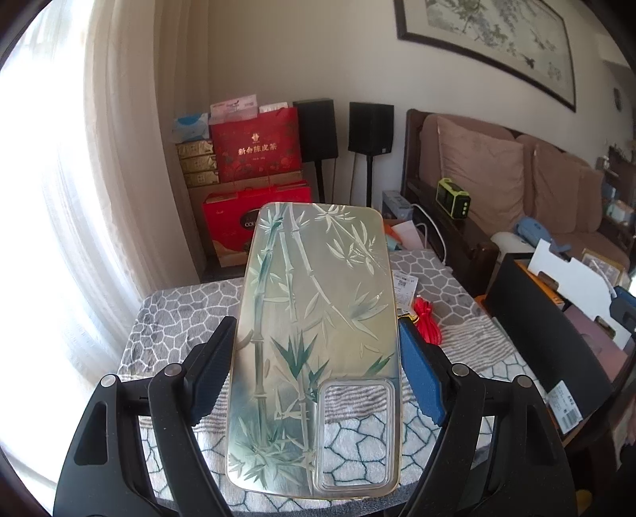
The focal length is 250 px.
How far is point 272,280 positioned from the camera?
0.119 metres

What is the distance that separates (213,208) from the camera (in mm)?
659

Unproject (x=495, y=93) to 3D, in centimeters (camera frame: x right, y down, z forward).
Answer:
(102.1, -92.4, 87.3)

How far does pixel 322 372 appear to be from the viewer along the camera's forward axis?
96 mm

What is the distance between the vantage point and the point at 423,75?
2.866ft

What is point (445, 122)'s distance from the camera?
83.2 cm

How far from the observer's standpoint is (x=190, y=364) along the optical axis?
7.3cm

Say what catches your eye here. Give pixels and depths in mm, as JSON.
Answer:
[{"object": "bamboo phone case", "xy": [314, 338], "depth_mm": 104}]

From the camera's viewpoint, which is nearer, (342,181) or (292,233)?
(292,233)

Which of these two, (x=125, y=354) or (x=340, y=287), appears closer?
(x=340, y=287)

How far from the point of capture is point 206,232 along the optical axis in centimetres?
78.3

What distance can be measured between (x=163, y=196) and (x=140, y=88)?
284 mm

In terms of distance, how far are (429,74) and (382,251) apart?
50.03 inches

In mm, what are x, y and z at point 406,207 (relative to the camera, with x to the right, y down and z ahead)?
(378, -202, 969)

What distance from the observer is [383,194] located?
1.180m

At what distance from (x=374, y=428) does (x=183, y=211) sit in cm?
70.2

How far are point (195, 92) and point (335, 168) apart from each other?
708mm
